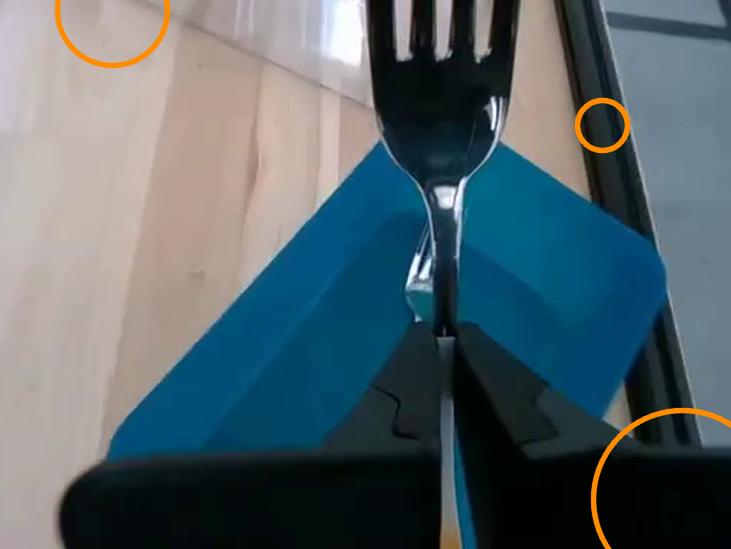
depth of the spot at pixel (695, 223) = 1287 mm
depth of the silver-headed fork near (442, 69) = 88 mm
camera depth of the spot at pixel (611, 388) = 186 mm
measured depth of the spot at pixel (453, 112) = 89 mm
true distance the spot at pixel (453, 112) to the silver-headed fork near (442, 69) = 8 mm
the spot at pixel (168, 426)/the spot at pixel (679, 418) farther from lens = the spot at pixel (679, 418)
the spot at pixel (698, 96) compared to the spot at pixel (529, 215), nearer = the spot at pixel (529, 215)
